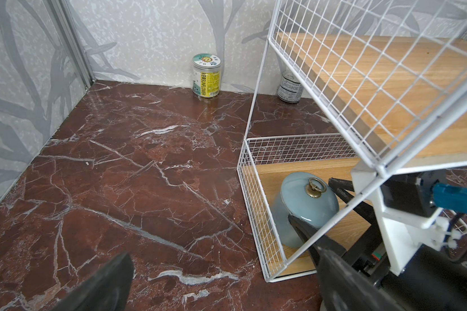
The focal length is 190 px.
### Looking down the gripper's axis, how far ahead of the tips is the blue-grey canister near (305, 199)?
~0.138 m.

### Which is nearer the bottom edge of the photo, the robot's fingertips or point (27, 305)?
Point (27, 305).

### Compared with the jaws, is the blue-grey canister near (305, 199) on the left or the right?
Right.

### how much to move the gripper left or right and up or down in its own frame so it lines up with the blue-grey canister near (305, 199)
0.108 m to the right / 0.076 m down.

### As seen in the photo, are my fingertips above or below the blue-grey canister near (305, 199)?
Below.

